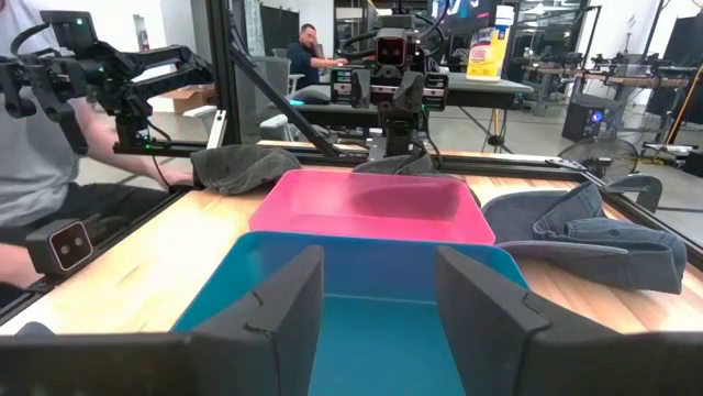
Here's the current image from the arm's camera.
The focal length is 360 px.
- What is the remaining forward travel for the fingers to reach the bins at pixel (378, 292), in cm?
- ~21.2 centimetres
